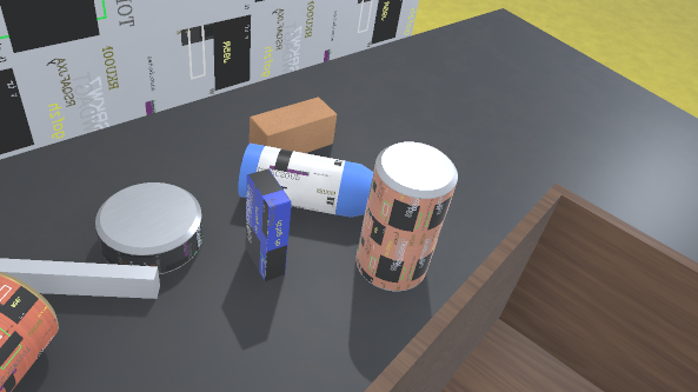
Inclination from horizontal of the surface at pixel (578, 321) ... 90 deg
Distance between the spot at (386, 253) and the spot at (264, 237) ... 10 centimeters
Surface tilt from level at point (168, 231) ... 0 deg
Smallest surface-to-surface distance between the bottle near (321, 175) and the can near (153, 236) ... 4 centimeters
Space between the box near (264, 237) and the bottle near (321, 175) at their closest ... 4 centimeters
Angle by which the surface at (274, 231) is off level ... 90 deg
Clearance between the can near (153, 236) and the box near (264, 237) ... 4 centimeters
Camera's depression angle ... 43 deg
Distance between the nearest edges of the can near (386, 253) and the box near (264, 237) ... 6 centimeters
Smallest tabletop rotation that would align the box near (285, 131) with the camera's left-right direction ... 36 deg
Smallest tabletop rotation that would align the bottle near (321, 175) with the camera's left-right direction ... 8 deg
